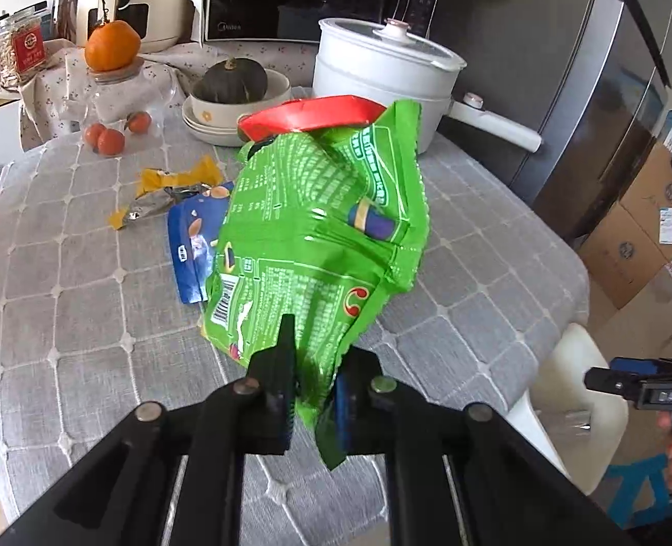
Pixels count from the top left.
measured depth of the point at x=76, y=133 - 35 cm
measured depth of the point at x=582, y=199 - 73 cm
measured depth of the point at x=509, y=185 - 63 cm
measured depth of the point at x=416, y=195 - 9 cm
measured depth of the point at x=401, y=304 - 30 cm
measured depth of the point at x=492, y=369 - 27 cm
